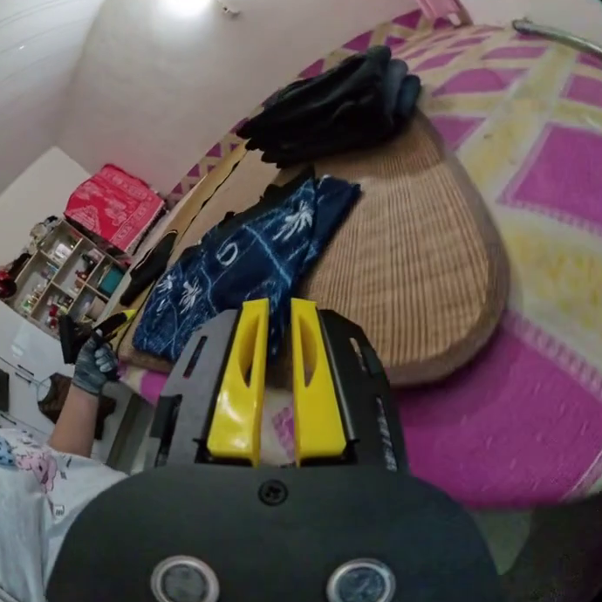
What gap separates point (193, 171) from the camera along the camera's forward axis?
7.530 feet

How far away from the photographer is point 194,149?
207.6cm

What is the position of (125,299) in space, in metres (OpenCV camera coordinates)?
(-0.755, -0.007, 0.886)

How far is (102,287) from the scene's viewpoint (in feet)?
7.83

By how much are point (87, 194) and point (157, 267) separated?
2.59 m

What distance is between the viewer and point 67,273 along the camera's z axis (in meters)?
2.10

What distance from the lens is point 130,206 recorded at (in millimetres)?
2434

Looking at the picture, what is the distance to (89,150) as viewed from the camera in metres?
2.10

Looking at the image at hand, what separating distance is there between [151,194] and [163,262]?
2.48 m

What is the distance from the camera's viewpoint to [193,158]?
2.16 metres

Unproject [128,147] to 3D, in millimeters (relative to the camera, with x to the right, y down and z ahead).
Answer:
(-1984, -1827, 2086)

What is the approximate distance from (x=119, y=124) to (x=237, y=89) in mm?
1568

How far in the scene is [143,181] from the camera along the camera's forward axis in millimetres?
2517

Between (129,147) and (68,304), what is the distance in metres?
2.00

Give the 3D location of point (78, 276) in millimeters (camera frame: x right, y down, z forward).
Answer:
(-2656, -307, 2179)

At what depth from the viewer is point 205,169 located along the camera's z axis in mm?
2248
